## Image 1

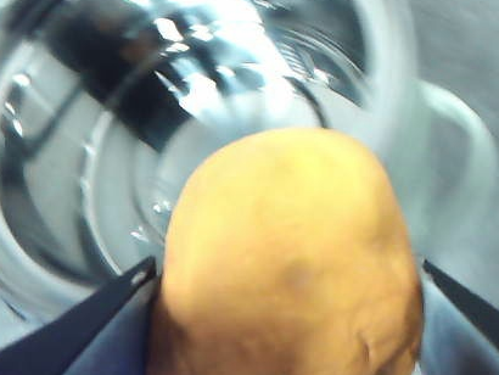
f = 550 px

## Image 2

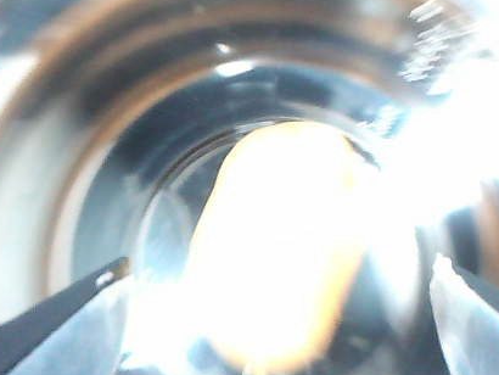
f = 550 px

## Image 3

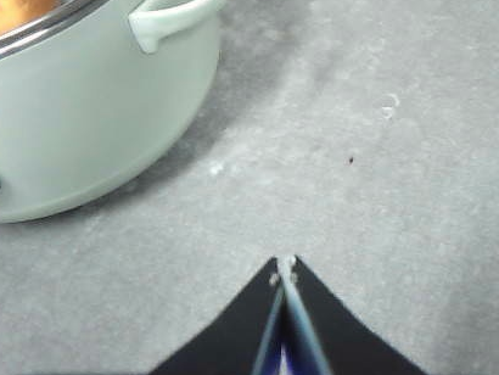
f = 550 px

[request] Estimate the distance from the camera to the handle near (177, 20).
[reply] 0.258 m
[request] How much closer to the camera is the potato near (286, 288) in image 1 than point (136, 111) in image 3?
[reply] 0.196 m
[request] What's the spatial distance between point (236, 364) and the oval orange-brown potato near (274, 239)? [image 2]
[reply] 0.071 m
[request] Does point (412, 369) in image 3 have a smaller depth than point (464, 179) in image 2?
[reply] yes
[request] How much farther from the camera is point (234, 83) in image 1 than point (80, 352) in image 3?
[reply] 0.067 m
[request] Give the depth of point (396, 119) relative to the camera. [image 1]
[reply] 0.222 m
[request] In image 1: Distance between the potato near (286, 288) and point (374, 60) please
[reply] 0.167 m
